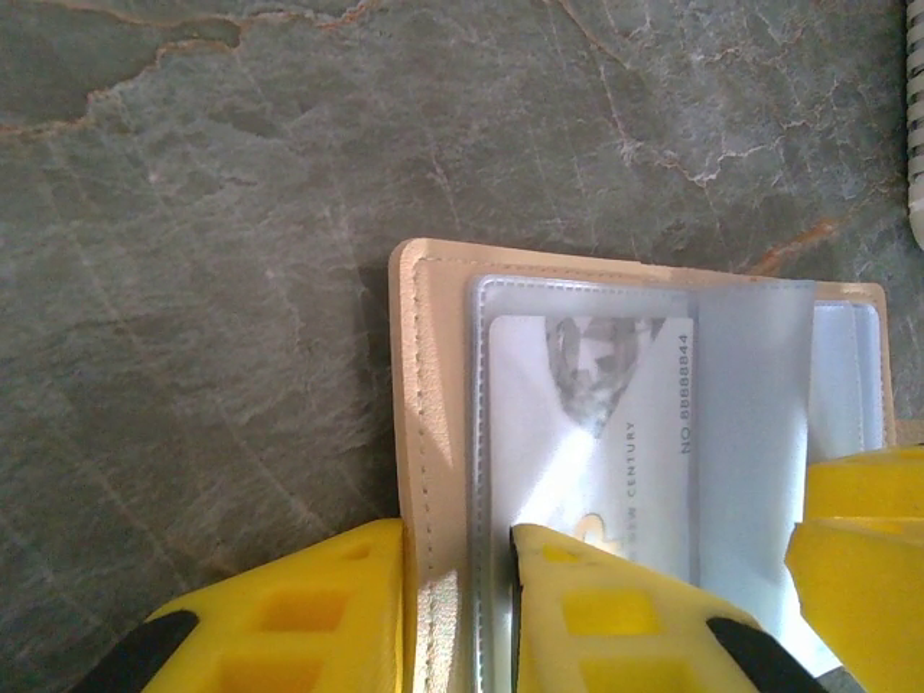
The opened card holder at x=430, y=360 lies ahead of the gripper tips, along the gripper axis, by 1.1 centimeters.
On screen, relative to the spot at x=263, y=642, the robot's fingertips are higher.
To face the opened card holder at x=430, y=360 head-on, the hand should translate 0.5 centimeters to the left and 3.1 centimeters up.
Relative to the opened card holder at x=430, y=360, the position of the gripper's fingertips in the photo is lower.
